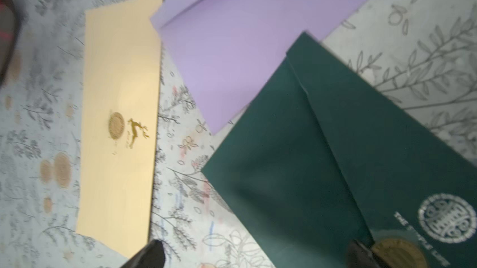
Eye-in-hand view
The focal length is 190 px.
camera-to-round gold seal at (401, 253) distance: 0.093 metres
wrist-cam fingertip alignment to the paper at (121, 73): left 0.127 metres and up 0.062 metres
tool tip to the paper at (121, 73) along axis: 0.122 metres
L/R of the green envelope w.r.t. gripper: right
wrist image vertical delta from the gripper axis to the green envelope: up 0.028 metres
